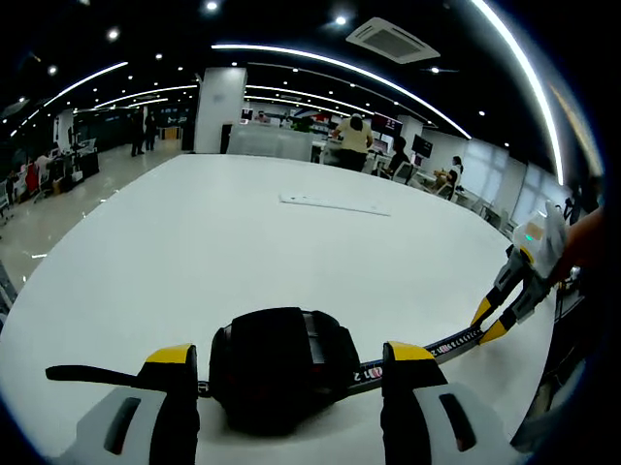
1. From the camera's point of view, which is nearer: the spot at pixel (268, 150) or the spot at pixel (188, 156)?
The nearer one is the spot at pixel (188, 156).
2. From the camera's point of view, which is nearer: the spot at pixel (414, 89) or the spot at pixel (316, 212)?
The nearer one is the spot at pixel (316, 212).
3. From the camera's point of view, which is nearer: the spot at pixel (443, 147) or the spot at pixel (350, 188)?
The nearer one is the spot at pixel (350, 188).
